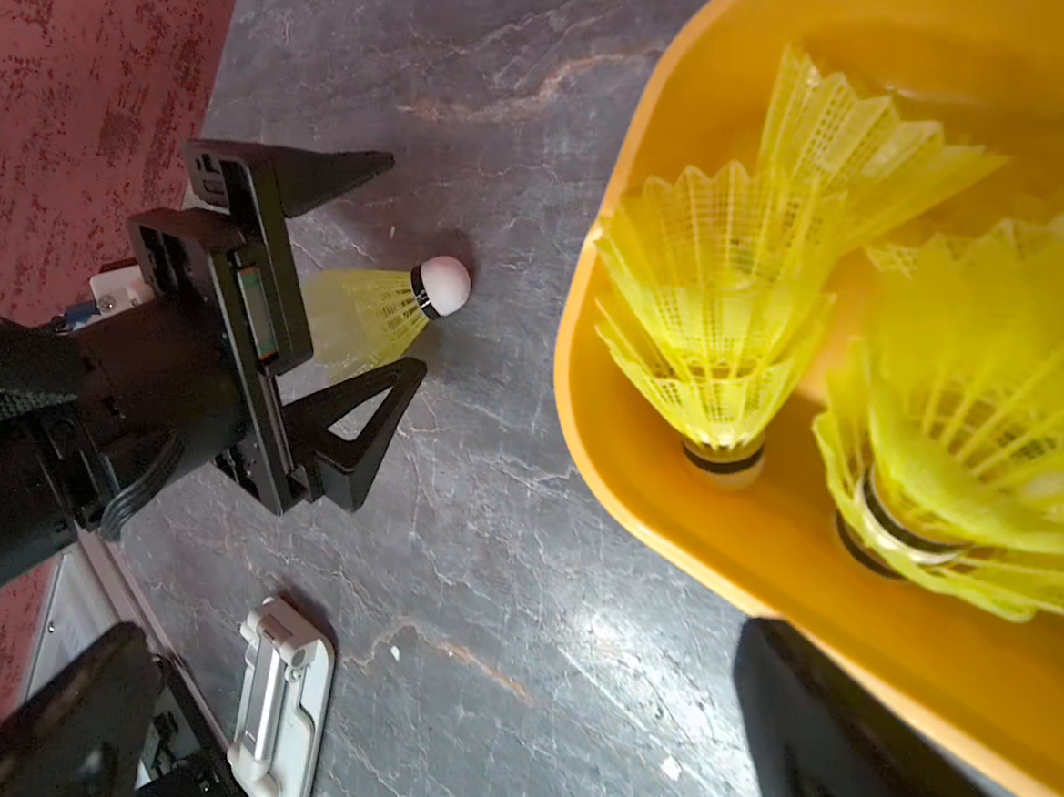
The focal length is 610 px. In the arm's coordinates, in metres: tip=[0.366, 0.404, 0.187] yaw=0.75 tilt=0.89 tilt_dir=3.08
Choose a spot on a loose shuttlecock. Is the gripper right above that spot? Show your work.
Loose shuttlecock: at (370, 324)
Spot straight below the gripper: (682, 548)
Offset right in the picture: about -0.158 m
Offset up in the picture: about 0.074 m
Picture right, in the arm's axes = (cos(yaw), sin(yaw)) = (cos(0.75), sin(0.75)) = (0.732, 0.682)
Picture up, in the arm's axes = (-sin(yaw), cos(yaw)) = (-0.682, 0.732)
Move = offset right * picture right + offset up * picture up = -0.158 * (0.732, 0.682) + 0.074 * (-0.682, 0.732) = (-0.166, -0.054) m
Goal = tip + move = (0.366, 0.404) + (-0.166, -0.054) = (0.200, 0.350) m
Length of the move = sqrt((-0.166)^2 + (-0.054)^2) = 0.175 m
Lined up (within 0.02 m)? 0.175 >= 0.02, so no
